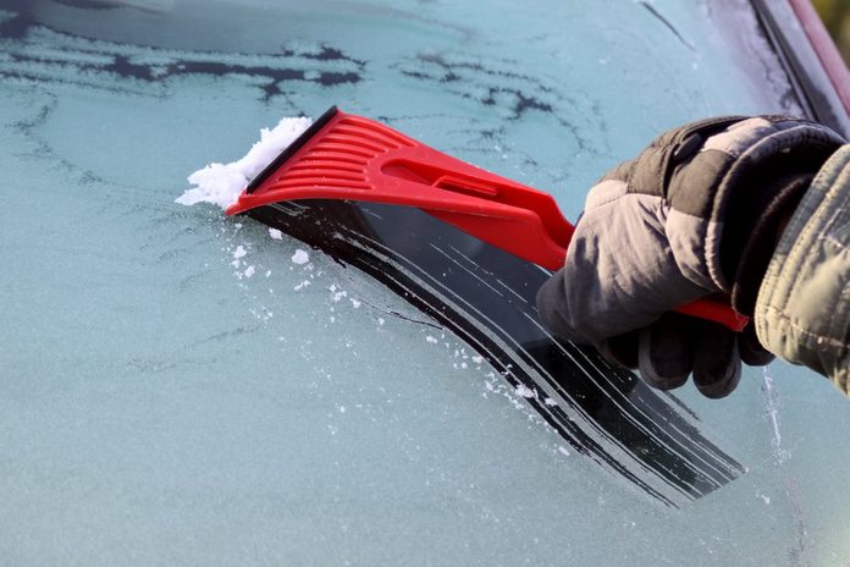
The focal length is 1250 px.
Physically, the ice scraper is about 23.5 centimetres in length.
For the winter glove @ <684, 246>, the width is 12.1 centimetres.
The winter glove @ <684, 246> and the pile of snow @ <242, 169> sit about 23.8 centimetres from each other.
